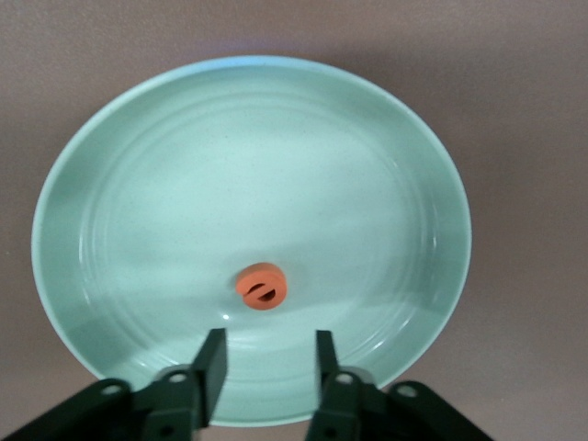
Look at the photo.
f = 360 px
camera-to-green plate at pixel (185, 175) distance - 16.1cm
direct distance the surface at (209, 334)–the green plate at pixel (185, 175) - 7.1cm
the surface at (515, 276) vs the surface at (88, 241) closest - the surface at (88, 241)
